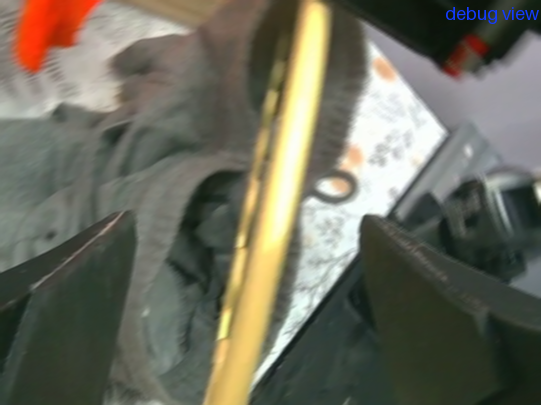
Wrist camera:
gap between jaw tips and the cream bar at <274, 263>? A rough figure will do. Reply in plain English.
Straight-line range from the fingertips to the cream bar at <274, 263>: 24 mm.

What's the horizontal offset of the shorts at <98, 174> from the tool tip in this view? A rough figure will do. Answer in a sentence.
Seen from the wrist camera, the shorts at <98, 174> are offset from the fingertips by 95 mm left.

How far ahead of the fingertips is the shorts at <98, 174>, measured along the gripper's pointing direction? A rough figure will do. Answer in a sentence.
The shorts at <98, 174> lie ahead of the gripper tips, along the gripper axis, by 111 mm.

